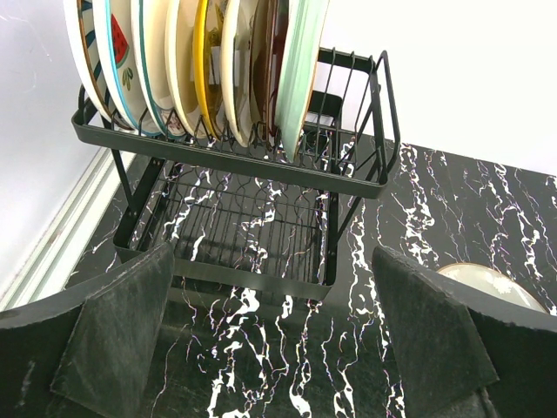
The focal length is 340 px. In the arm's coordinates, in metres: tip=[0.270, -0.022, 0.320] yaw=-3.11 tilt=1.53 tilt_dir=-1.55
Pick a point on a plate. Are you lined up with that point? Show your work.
Plate: pixel (117, 58)
Spot straight below the gripper: (233, 392)
Offset right in the image ≈ -0.112 m
Offset up in the image ≈ 0.152 m
Image right, in the arm's axes = (cos(yaw), sin(yaw)) = (cos(-3.11), sin(-3.11)) = (-1.000, -0.032)
Image up, in the arm's axes = (-sin(yaw), cos(yaw)) = (0.032, -1.000)
Move = offset right × image right + offset up × image up = -0.112 × (-1.000, -0.032) + 0.152 × (0.032, -1.000) = (0.117, -0.148) m
Target = tip + move = (0.270, -0.022) + (0.117, -0.148) = (0.387, -0.170) m
Length of the move = √(0.117² + (-0.148)²) = 0.189 m
Lined up (within 0.02 m)? 0.189 ≥ 0.02, so no
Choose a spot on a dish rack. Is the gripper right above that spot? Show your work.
Dish rack: pixel (248, 217)
Spot straight below the gripper: (233, 392)
Offset right in the image ≈ 0.002 m
Offset up in the image ≈ 0.253 m
Image right, in the arm's axes = (cos(yaw), sin(yaw)) = (cos(-3.11), sin(-3.11)) = (-1.000, -0.032)
Image up, in the arm's axes = (-sin(yaw), cos(yaw)) = (0.032, -1.000)
Move = offset right × image right + offset up × image up = 0.002 × (-1.000, -0.032) + 0.253 × (0.032, -1.000) = (0.006, -0.253) m
Target = tip + move = (0.270, -0.022) + (0.006, -0.253) = (0.276, -0.275) m
Length of the move = √(0.006² + (-0.253)²) = 0.253 m
Lined up (within 0.02 m)? 0.253 ≥ 0.02, so no
